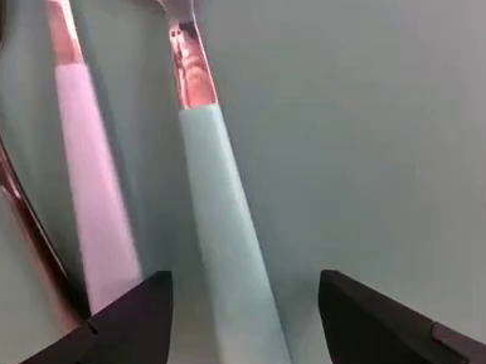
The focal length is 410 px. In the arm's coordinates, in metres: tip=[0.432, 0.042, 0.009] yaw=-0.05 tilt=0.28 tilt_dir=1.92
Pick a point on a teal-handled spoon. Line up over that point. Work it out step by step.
Teal-handled spoon: pixel (226, 214)
Spot straight below the gripper: (257, 294)
Gap right in the picture ≈ -0.009 m
Gap up in the picture ≈ 0.021 m
Picture right, in the arm's axes = (cos(yaw), sin(yaw)) = (cos(-0.05), sin(-0.05)) = (0.999, -0.050)
Picture up, in the arm's axes = (-sin(yaw), cos(yaw)) = (0.050, 0.999)
Move = gap right × picture right + gap up × picture up = -0.009 × (0.999, -0.050) + 0.021 × (0.050, 0.999) = (-0.008, 0.021) m
Goal = tip + move = (0.432, 0.042) + (-0.008, 0.021) = (0.424, 0.063) m
Length of the move = √((-0.008)² + 0.021²) = 0.022 m
Already lined up (within 0.02 m)? 0.022 ≥ 0.02, so no
